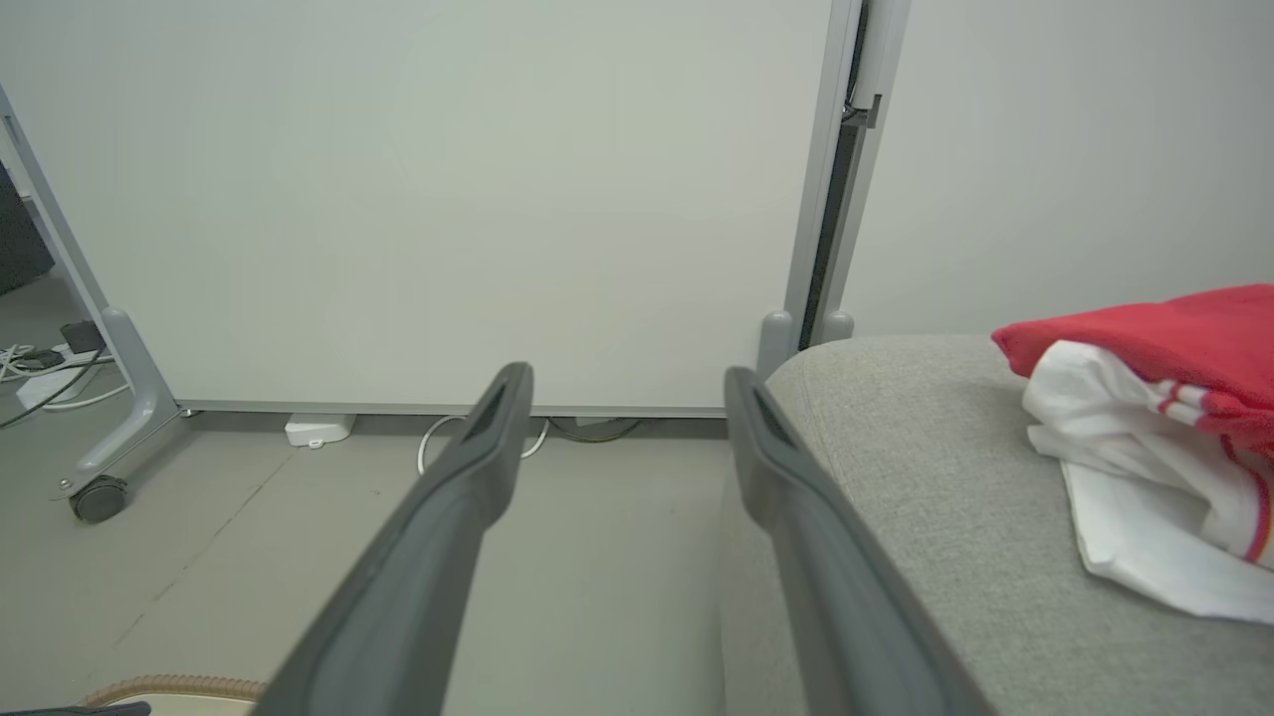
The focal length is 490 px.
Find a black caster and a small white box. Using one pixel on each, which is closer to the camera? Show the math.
Black caster: pixel (100, 500), depth ≈ 64.2 cm
Small white box: pixel (312, 429), depth ≈ 78.1 cm
Comparison: 64.2 < 78.1
Closer: black caster
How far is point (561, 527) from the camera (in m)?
0.652
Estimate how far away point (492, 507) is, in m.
0.086
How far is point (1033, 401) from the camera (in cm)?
22.6
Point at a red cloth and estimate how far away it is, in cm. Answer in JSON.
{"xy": [1169, 341], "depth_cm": 18.6}
